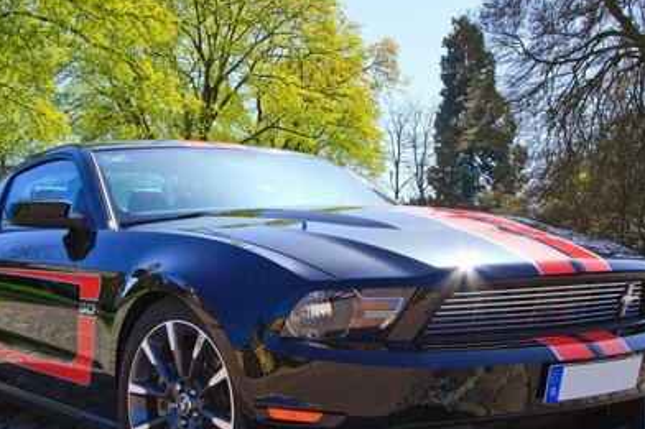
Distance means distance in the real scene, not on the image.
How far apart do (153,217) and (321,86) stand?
31365 millimetres

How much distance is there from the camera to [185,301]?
10.2 ft

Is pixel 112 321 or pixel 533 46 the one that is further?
pixel 533 46

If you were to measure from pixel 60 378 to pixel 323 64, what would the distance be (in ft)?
103

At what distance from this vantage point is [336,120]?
112 feet

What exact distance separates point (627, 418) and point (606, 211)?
24.8 meters

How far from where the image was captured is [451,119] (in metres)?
58.0

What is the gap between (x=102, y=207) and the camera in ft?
12.8

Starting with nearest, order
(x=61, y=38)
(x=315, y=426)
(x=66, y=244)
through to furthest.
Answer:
(x=315, y=426)
(x=66, y=244)
(x=61, y=38)

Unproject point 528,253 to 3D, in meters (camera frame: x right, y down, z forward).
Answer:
(0.73, 0.14, 3.10)

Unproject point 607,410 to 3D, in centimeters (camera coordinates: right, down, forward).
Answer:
(103, 71, 318)

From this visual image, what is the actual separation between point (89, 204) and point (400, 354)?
1.90 m

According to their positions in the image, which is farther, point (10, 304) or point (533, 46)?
point (533, 46)

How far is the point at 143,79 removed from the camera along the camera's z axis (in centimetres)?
2416

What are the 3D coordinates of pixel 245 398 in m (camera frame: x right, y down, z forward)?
(-0.25, 0.59, 2.84)

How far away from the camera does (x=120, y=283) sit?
3443 mm

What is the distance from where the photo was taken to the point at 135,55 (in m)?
24.0

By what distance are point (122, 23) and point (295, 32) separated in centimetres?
1234

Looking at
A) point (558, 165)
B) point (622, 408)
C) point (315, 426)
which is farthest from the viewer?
point (558, 165)

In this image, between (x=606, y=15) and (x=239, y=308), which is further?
(x=606, y=15)

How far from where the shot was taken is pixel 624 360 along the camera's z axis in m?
3.04

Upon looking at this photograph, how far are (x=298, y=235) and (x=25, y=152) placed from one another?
1327 inches

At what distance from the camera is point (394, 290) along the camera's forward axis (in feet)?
9.05
